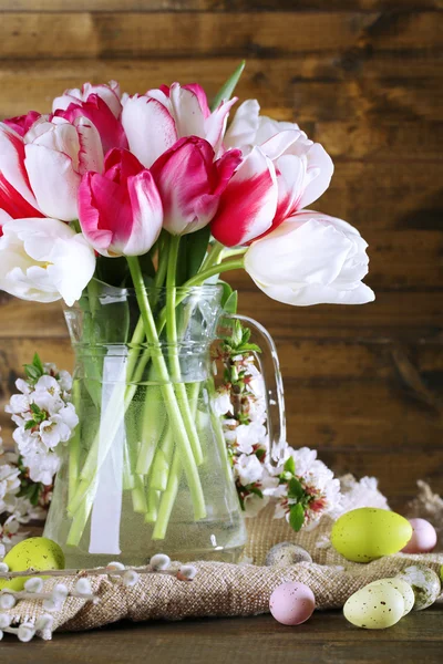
1. How far does the camera sit from the pitcher handle at pixel (270, 385) in centimetres?
91.3 cm
2. Is the glass pitcher at pixel (151, 434) out past 40 cm from the camera?
yes
3. What's the camera's distance to the pink easter egg at pixel (291, 603) in centimetres?
80.8 cm
4. Give me the range from the camera to point (134, 484). (in centimetres)
87.3 cm
5. Need depth of the white speckled egg at pixel (374, 608) from the camera. (in centimetres)
80.3 cm
6. More than 40 cm between the camera and point (129, 210)?
yes
